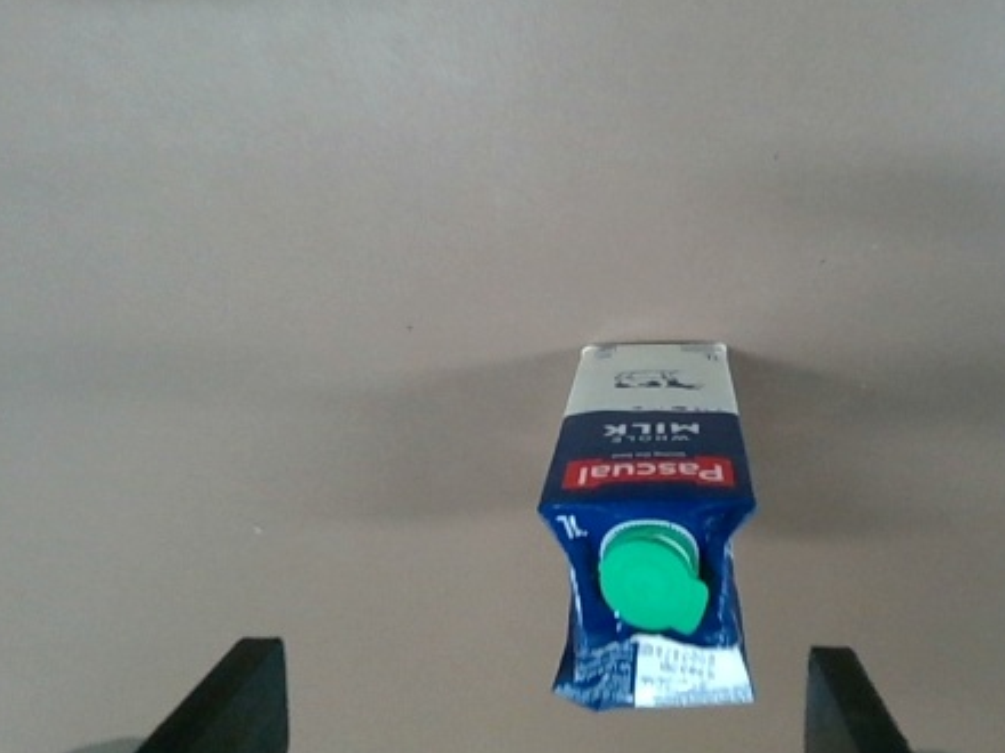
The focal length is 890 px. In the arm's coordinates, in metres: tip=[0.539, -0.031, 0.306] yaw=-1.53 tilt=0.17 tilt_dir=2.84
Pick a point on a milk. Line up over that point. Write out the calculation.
Milk: at (647, 525)
Spot straight below the gripper: (616, 333)
Offset right in the picture ≈ 0.018 m
Offset up in the picture ≈ -0.022 m
Picture right, in the arm's axes = (cos(yaw), sin(yaw)) = (cos(-1.53), sin(-1.53)) = (0.041, -0.999)
Picture up, in the arm's axes = (-sin(yaw), cos(yaw)) = (0.999, 0.041)
Move = offset right · picture right + offset up · picture up = 0.018 · (0.041, -0.999) + (-0.022) · (0.999, 0.041) = (-0.021, -0.019) m
New position = tip + move = (0.539, -0.031) + (-0.021, -0.019) = (0.518, -0.050) m
Length of the move = √((-0.021)² + (-0.019)²) = 0.028 m
Lined up before the move (within 0.02 m)? 0.028 ≥ 0.02, so no
